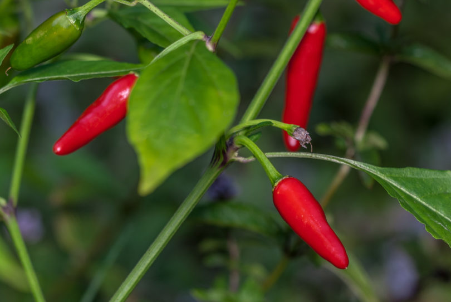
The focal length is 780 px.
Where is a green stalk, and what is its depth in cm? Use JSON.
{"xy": [23, 144], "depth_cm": 26.0}
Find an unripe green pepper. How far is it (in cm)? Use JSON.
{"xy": [48, 39], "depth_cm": 22.1}
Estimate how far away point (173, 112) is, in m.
0.195
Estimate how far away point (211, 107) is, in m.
0.195
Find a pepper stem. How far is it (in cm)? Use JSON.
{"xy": [260, 158], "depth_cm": 22.0}
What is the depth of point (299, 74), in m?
0.274
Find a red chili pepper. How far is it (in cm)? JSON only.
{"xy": [302, 78], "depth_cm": 27.4}
